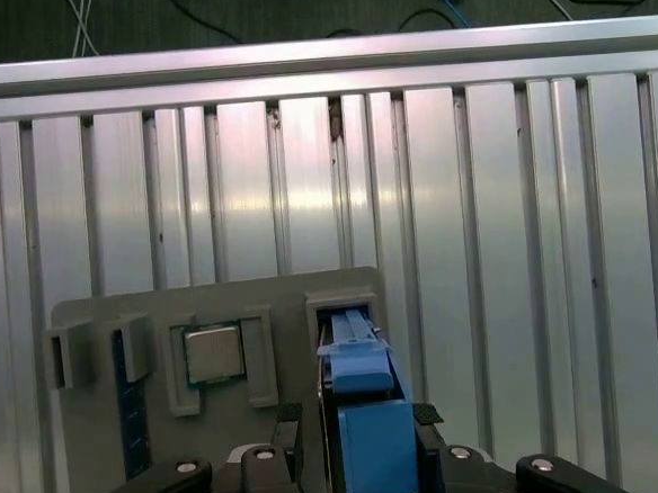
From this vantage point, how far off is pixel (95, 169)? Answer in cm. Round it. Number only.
29
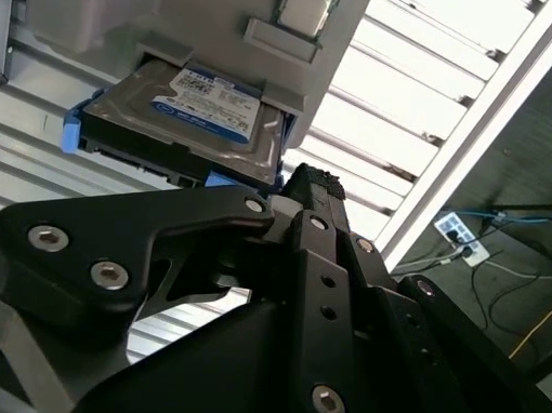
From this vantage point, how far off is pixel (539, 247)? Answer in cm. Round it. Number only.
136
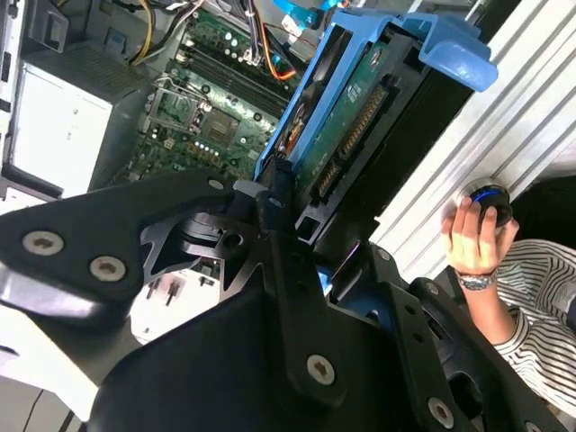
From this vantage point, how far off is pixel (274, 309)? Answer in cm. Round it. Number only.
7
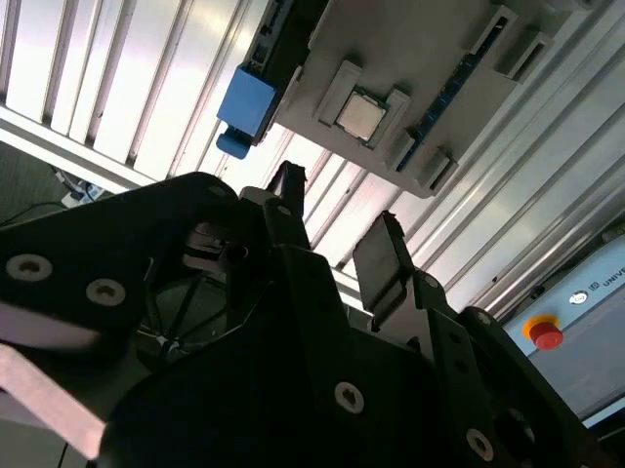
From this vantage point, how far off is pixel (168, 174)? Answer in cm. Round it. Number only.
38
